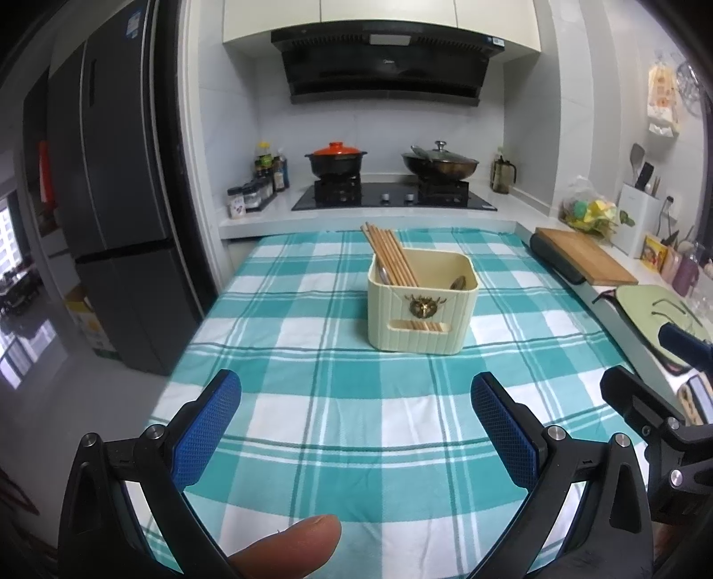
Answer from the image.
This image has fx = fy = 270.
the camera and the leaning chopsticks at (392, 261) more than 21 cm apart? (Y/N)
Y
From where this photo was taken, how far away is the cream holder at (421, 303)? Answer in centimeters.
around 36.5 cm
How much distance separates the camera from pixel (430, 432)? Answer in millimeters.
around 303 mm
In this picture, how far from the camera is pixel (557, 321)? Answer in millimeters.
around 452 mm
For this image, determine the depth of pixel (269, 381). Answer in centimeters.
around 38.1 cm
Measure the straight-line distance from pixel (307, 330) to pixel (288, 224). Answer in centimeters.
around 47.0 cm
